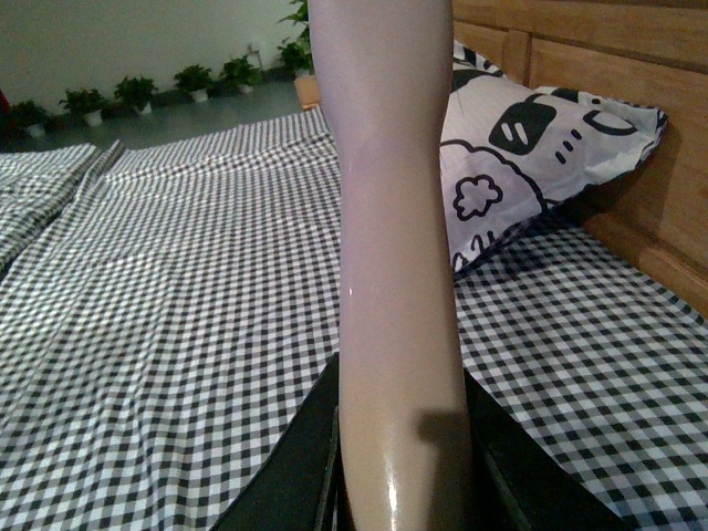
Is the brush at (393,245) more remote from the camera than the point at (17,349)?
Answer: No.
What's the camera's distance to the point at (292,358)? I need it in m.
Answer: 0.552 metres.
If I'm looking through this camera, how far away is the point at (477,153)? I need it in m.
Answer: 0.594 metres.
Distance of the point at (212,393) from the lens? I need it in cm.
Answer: 52.7 centimetres.
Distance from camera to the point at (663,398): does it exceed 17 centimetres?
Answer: Yes.
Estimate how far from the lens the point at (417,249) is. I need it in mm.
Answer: 90 millimetres.
